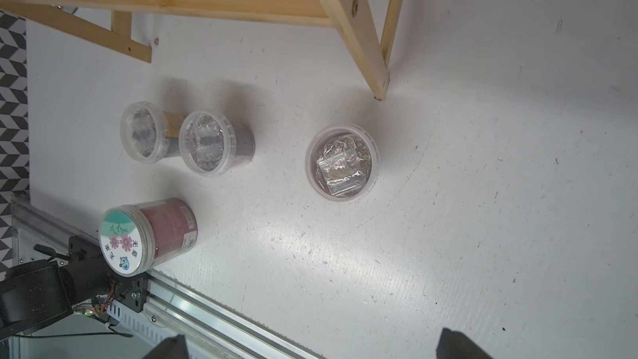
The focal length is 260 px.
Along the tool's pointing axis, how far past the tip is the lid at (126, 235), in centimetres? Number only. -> 19.8
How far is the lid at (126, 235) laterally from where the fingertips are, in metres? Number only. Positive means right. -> -0.206
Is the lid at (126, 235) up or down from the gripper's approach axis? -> down
